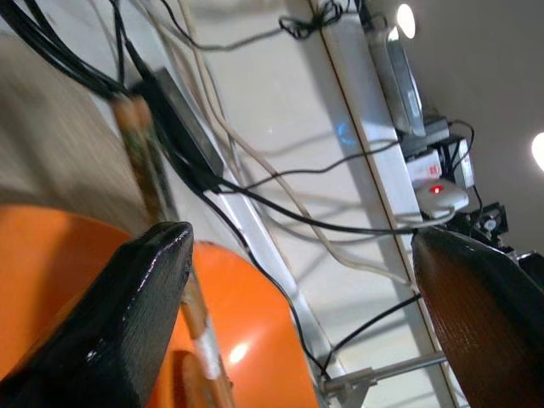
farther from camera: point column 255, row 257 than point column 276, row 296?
yes
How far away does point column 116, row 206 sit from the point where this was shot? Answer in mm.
232 millimeters
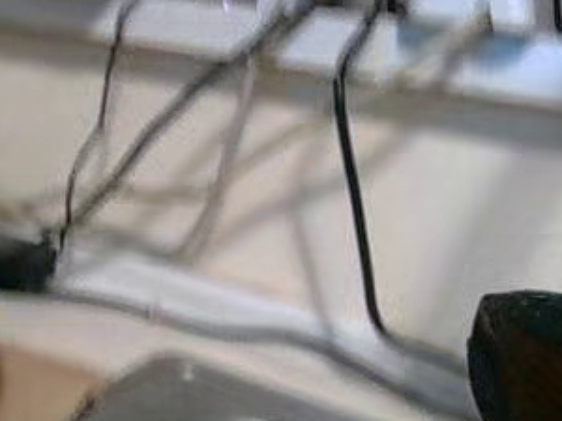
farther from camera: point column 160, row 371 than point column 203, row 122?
no
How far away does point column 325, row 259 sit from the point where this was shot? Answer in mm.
545 millimeters
